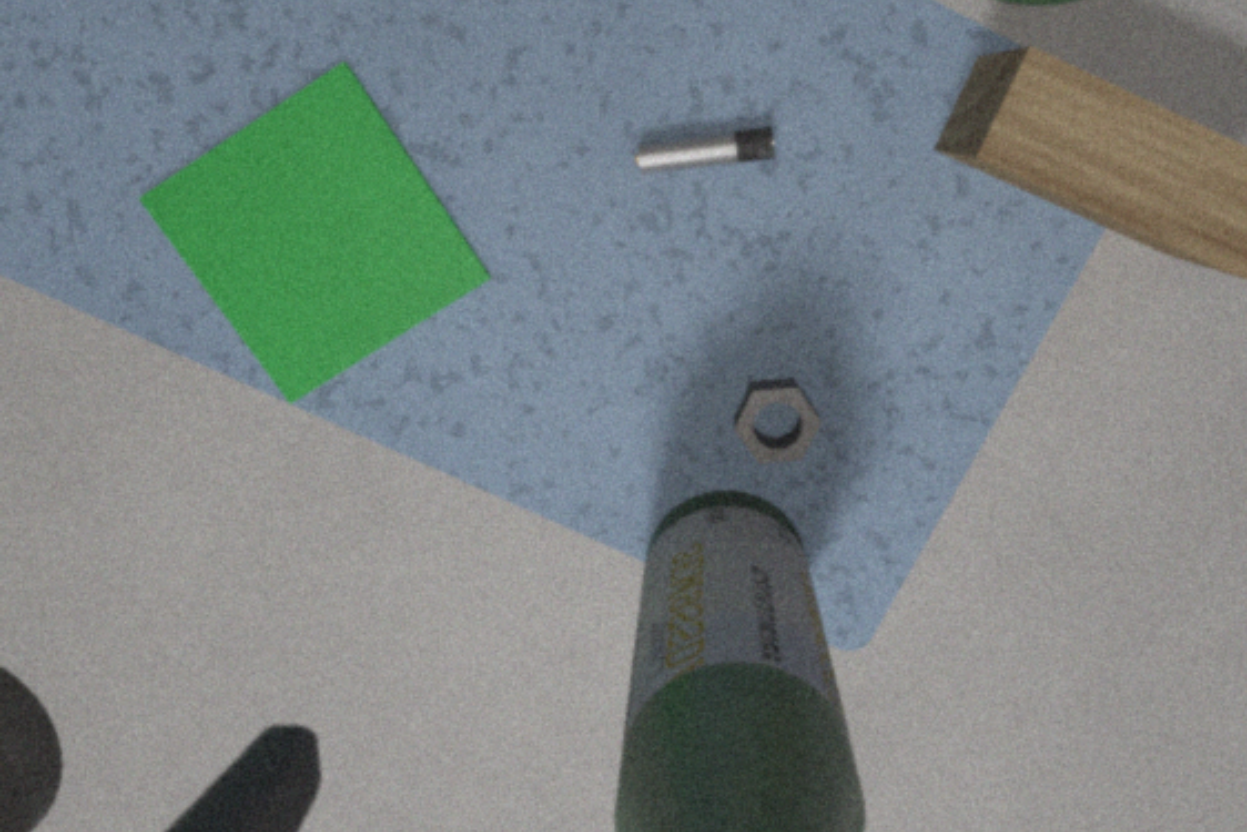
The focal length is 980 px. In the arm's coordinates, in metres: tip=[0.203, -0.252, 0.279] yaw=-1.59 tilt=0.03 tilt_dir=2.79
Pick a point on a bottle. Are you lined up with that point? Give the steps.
Bottle: pixel (733, 691)
Going straight down, the gripper lands at: (731, 324)
Error right in the image ≈ -0.004 m
Error up in the image ≈ -0.060 m
Image right, in the arm's axes = (cos(yaw), sin(yaw)) = (cos(-1.59), sin(-1.59)) = (-0.019, -1.000)
Image up, in the arm's axes = (-sin(yaw), cos(yaw)) = (1.000, -0.019)
Move = error right · image right + error up · image up = -0.004 · (-0.019, -1.000) + (-0.060) · (1.000, -0.019) = (-0.060, 0.005) m
Goal = tip + move = (0.203, -0.252) + (-0.060, 0.005) = (0.143, -0.247) m
Distance to move = √((-0.060)² + 0.005²) = 0.060 m
Lined up (within 0.02 m)? 0.060 ≥ 0.02, so no
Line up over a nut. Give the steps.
Nut: pixel (786, 442)
Going straight down, the gripper lands at: (731, 324)
Error right in the image ≈ 0.019 m
Error up in the image ≈ -0.040 m
Image right, in the arm's axes = (cos(yaw), sin(yaw)) = (cos(-1.59), sin(-1.59)) = (-0.019, -1.000)
Image up, in the arm's axes = (-sin(yaw), cos(yaw)) = (1.000, -0.019)
Move = error right · image right + error up · image up = 0.019 · (-0.019, -1.000) + (-0.040) · (1.000, -0.019) = (-0.040, -0.018) m
Goal = tip + move = (0.203, -0.252) + (-0.040, -0.018) = (0.163, -0.270) m
Distance to move = √((-0.040)² + (-0.018)²) = 0.044 m
Lined up before the move (within 0.02 m)? 0.044 ≥ 0.02, so no
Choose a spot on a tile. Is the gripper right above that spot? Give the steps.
Tile: pixel (316, 234)
Going straight down, the gripper lands at: (731, 324)
Error right in the image ≈ -0.138 m
Error up in the image ≈ 0.035 m
Image right, in the arm's axes = (cos(yaw), sin(yaw)) = (cos(-1.59), sin(-1.59)) = (-0.019, -1.000)
Image up, in the arm's axes = (-sin(yaw), cos(yaw)) = (1.000, -0.019)
Move = error right · image right + error up · image up = -0.138 · (-0.019, -1.000) + 0.035 · (1.000, -0.019) = (0.038, 0.137) m
Goal = tip + move = (0.203, -0.252) + (0.038, 0.137) = (0.241, -0.115) m
Distance to move = √(0.038² + 0.137²) = 0.142 m
Lined up (within 0.02 m)? 0.142 ≥ 0.02, so no
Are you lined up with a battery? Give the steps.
Battery: pixel (706, 149)
Going straight down, the gripper lands at: (731, 324)
Error right in the image ≈ -0.007 m
Error up in the image ≈ 0.060 m
Image right, in the arm's axes = (cos(yaw), sin(yaw)) = (cos(-1.59), sin(-1.59)) = (-0.019, -1.000)
Image up, in the arm's axes = (-sin(yaw), cos(yaw)) = (1.000, -0.019)
Move = error right · image right + error up · image up = -0.007 · (-0.019, -1.000) + 0.060 · (1.000, -0.019) = (0.060, 0.006) m
Goal = tip + move = (0.203, -0.252) + (0.060, 0.006) = (0.263, -0.246) m
Distance to move = √(0.060² + 0.006²) = 0.060 m
Lined up (within 0.02 m)? 0.060 ≥ 0.02, so no
